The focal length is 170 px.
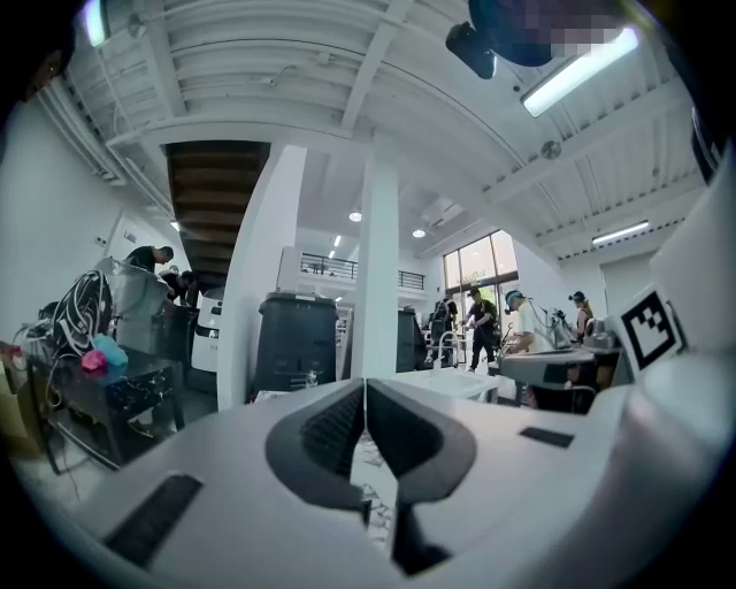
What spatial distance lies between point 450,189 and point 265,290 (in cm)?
225.3

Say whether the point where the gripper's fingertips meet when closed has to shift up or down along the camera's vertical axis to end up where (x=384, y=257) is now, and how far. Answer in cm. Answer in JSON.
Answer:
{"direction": "up", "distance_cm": 28.5}

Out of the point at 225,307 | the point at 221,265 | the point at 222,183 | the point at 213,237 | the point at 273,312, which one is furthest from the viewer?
the point at 221,265

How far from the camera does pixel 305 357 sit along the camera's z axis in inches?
43.32

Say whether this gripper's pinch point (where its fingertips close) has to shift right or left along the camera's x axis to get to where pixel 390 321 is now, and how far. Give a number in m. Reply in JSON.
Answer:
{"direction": "right", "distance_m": 0.129}

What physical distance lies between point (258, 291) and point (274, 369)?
2.280 ft

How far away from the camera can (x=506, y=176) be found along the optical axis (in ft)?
4.970

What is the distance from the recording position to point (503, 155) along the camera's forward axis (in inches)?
49.82

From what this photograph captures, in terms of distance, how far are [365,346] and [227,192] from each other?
2299 mm

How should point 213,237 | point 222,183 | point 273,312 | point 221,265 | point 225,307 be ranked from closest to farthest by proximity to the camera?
point 225,307 < point 273,312 < point 222,183 < point 213,237 < point 221,265

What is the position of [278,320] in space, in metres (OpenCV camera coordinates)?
(-0.581, 0.171, 1.070)

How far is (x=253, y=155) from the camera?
1.272m

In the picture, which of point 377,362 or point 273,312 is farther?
point 273,312

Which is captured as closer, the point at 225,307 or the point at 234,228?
the point at 225,307

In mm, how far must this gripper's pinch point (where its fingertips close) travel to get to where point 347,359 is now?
1523

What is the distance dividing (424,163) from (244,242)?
1.789 meters

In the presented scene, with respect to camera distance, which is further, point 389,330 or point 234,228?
point 234,228

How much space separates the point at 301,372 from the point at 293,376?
6.2 cm

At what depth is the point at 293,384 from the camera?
1.033 metres

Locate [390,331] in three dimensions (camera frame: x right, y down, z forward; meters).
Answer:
(0.137, 0.215, 0.979)

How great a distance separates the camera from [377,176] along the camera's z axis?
1158 millimetres

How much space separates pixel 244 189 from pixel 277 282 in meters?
1.236

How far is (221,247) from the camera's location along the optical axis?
1.983m

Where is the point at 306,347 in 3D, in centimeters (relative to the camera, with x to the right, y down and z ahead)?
(-40.8, 36.3, 111.4)

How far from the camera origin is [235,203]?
1.577 metres

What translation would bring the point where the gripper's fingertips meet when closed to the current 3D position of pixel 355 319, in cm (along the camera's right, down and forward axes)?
(-7.9, 10.9, 101.8)

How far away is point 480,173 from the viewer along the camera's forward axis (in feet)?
5.189
